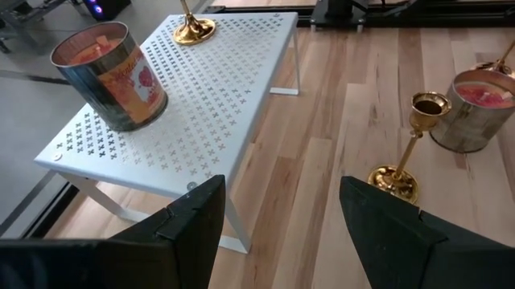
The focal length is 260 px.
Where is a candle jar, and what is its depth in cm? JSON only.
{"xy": [99, 59], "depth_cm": 22.5}
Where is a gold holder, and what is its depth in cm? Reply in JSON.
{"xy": [389, 177], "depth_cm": 35.8}
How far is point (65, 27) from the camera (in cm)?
313.5
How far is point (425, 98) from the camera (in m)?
0.244
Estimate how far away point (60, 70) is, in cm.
23.3
